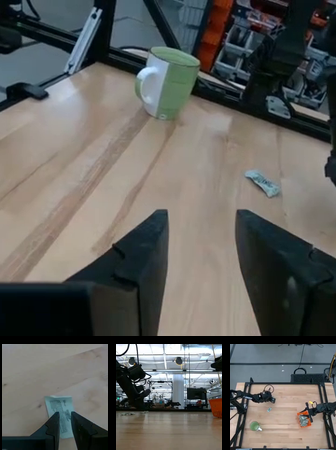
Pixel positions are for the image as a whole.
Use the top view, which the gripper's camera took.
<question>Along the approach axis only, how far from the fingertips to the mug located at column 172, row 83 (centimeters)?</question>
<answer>40.0 centimeters</answer>
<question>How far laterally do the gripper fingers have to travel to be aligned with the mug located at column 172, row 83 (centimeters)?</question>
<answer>left by 1.1 centimeters</answer>
